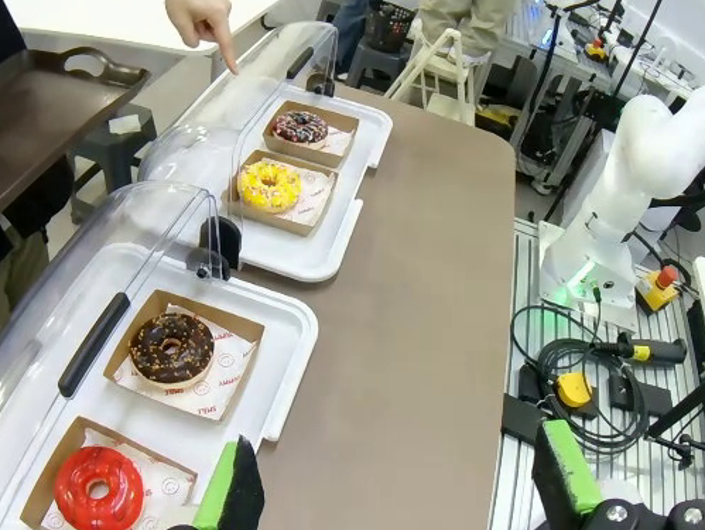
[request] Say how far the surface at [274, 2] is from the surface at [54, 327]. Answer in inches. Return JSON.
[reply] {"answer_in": 51.9}
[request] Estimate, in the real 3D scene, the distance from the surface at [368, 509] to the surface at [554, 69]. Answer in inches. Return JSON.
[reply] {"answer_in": 83.4}
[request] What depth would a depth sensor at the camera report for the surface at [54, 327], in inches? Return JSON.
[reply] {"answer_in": 13.8}
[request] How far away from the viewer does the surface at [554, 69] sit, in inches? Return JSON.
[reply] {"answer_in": 80.8}
